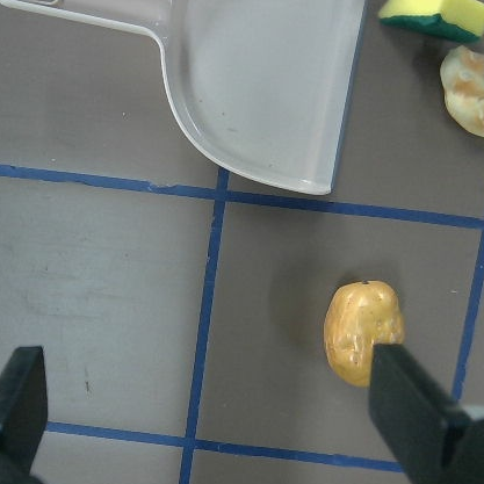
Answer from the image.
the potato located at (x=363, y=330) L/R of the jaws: right
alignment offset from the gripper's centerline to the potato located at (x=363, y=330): right: 140 millimeters, then down: 99 millimeters
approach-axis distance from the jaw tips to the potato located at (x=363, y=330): 268 millimeters
